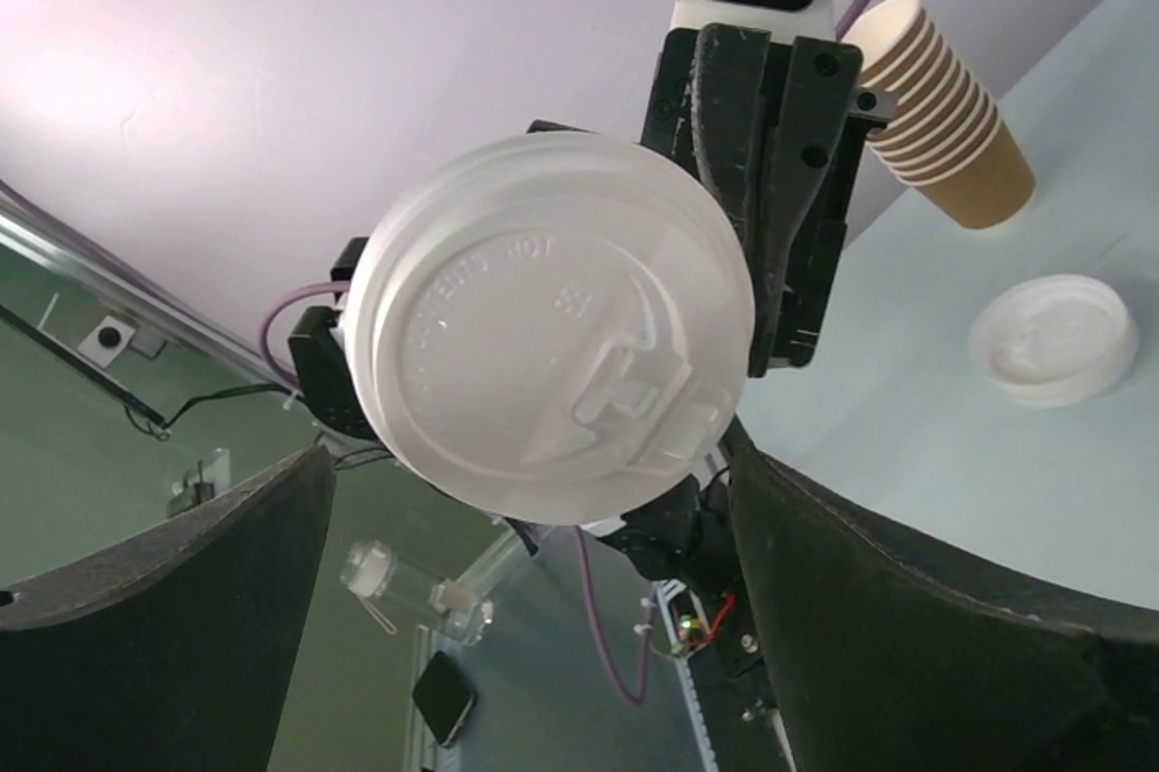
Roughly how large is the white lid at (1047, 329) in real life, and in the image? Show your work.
Actual size ≈ 9.4 cm
Edge pixels: (1011, 290), (1103, 390)
Size in the image = sqrt((1103 - 1011)^2 + (390 - 290)^2) = 136 px
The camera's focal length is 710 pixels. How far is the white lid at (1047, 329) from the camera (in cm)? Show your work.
Depth = focal length * actual size / size in the image = 710 * 9.4 / 136 = 49.1 cm
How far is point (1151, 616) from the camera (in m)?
0.063
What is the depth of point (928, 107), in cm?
54.0
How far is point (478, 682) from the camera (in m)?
0.890
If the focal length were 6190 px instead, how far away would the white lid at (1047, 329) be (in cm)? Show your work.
Depth = focal length * actual size / size in the image = 6190 * 9.4 / 136 = 427.8 cm
